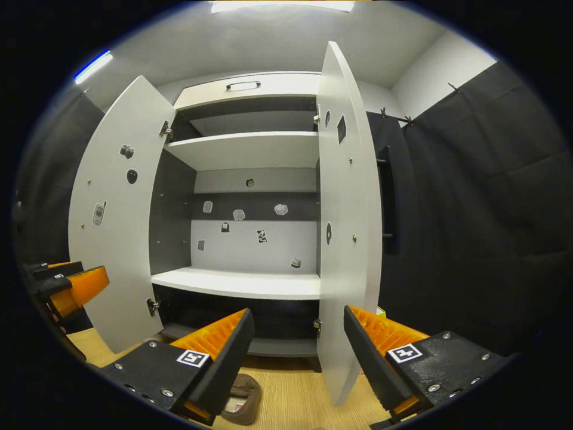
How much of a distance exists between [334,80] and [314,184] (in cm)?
51.5

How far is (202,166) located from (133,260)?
492 mm

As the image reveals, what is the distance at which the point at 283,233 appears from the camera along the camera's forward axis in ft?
2.373

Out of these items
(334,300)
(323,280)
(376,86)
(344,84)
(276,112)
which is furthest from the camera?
(376,86)

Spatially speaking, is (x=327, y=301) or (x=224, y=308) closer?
(x=327, y=301)

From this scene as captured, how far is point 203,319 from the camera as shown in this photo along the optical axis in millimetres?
544

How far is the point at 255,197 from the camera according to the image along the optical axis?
0.740 meters

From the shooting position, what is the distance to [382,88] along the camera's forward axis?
1.491 meters

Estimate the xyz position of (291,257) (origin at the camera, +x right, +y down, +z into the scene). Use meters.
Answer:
(0.019, 0.185, 0.711)

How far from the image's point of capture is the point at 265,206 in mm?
736

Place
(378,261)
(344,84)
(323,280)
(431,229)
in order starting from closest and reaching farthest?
(378,261) < (344,84) < (323,280) < (431,229)

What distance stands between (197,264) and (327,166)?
659 mm

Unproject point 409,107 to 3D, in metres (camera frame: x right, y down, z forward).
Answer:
(1.223, -1.247, 1.324)

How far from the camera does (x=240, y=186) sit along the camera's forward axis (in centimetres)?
74.6

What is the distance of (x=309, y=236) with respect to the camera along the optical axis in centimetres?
72.1

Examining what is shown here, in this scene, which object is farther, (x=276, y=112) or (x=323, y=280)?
(x=276, y=112)

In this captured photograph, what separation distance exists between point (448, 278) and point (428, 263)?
0.503 ft

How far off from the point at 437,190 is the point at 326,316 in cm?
91.6

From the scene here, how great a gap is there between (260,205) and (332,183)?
1.506 ft

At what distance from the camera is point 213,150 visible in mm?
571

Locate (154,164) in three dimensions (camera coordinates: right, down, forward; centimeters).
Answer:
(-39.1, -17.1, 44.8)

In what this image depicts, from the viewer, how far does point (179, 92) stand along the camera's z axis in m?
0.493

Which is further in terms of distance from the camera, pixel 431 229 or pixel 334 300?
pixel 431 229
